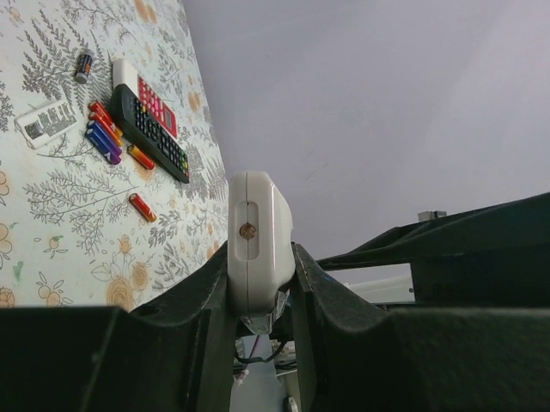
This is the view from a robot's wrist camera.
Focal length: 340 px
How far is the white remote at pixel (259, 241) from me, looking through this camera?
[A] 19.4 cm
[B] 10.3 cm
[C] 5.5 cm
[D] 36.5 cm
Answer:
[B] 10.3 cm
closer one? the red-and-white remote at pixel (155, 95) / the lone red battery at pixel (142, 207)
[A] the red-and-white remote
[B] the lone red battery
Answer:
[B] the lone red battery
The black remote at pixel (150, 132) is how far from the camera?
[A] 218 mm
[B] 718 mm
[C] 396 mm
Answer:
[C] 396 mm
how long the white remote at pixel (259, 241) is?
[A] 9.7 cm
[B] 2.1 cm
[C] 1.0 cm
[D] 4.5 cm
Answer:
[D] 4.5 cm
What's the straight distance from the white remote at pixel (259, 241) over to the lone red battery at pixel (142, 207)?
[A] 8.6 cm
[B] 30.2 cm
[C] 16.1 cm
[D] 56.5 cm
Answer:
[B] 30.2 cm
